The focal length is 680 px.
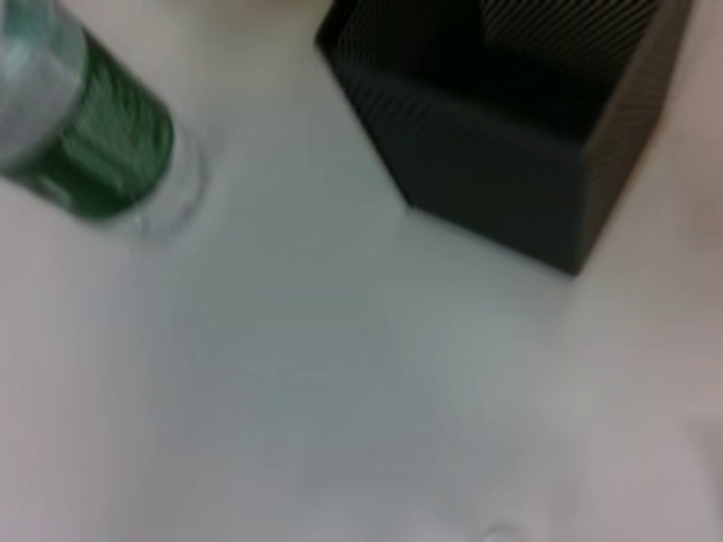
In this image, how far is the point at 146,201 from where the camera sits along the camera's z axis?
0.27m

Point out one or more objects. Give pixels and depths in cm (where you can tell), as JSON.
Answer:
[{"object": "bottle", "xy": [90, 146], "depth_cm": 23.7}, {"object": "black mesh pen holder", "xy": [507, 125]}]

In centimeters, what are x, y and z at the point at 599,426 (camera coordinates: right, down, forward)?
(7.7, 5.1, 23.1)

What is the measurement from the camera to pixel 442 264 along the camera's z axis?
10.19 inches

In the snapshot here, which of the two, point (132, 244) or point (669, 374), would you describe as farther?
point (132, 244)

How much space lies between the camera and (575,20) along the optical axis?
23.0cm

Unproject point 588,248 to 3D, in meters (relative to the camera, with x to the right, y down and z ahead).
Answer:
(0.073, -0.008, 0.230)

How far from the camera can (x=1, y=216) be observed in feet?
1.05

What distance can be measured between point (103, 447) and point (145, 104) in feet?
0.45

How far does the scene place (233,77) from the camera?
30.6cm

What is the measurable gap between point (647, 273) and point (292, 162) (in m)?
0.14

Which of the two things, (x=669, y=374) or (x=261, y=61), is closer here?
(x=669, y=374)

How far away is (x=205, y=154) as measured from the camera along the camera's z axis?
0.30 meters

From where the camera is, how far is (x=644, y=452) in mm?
225

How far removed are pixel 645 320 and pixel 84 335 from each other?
8.78 inches

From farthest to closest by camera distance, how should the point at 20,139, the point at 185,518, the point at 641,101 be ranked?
the point at 185,518 → the point at 20,139 → the point at 641,101

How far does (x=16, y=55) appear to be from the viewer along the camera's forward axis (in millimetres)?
202

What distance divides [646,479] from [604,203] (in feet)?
0.29
